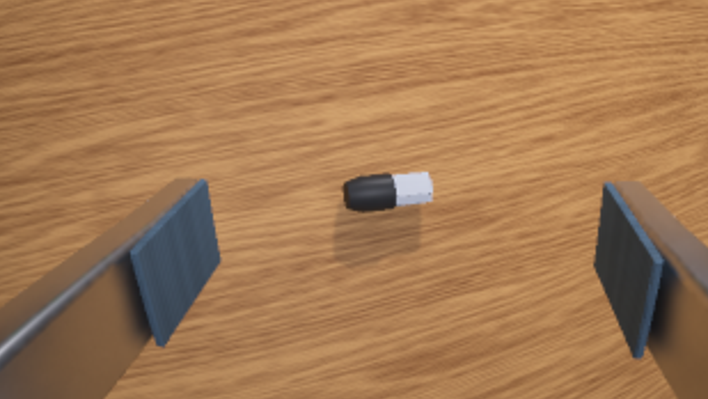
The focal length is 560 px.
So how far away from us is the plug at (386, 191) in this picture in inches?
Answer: Around 8.2 inches
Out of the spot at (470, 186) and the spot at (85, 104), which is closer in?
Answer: The spot at (85, 104)
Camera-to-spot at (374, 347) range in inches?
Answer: Around 8.5 inches
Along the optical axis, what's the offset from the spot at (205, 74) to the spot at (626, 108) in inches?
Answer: Around 1.6 inches
